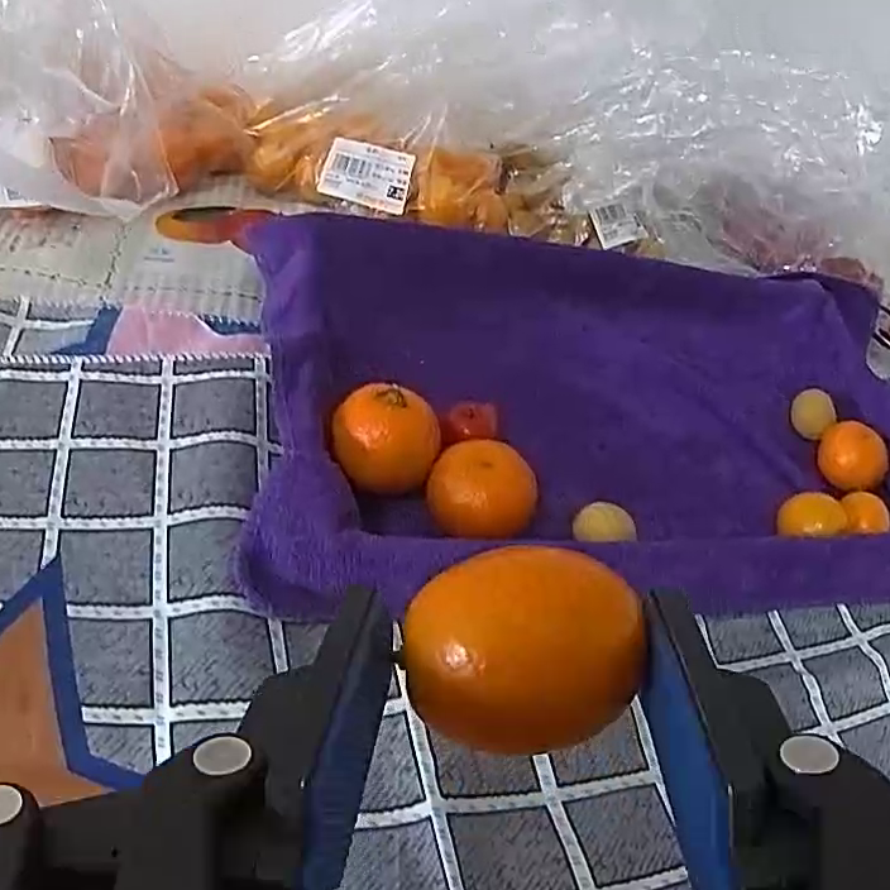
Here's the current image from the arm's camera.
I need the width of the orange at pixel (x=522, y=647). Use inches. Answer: Roughly 1.3 inches.
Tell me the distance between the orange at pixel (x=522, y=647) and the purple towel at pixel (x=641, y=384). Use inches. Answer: About 12.6 inches apart.
